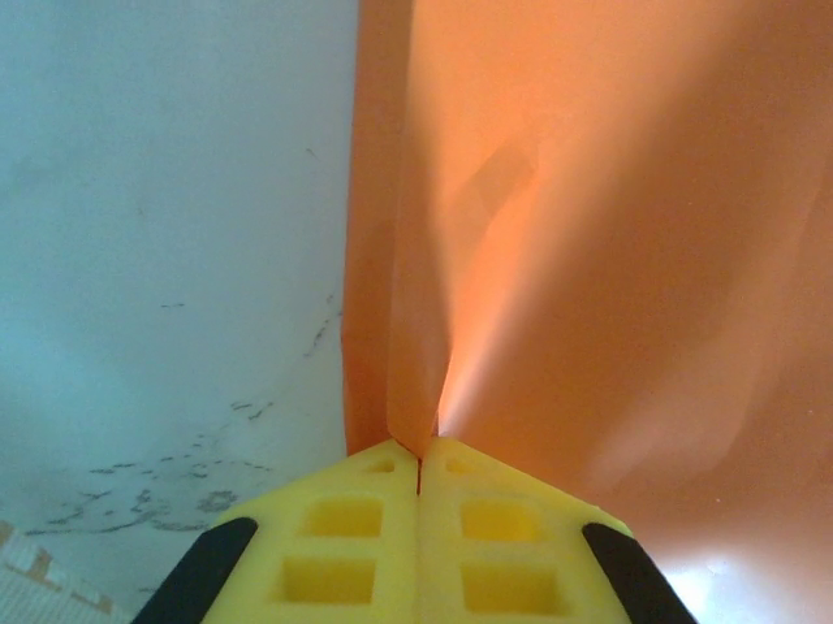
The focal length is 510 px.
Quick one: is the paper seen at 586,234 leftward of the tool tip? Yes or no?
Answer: no
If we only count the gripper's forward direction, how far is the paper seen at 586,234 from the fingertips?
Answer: approx. 0.014 m
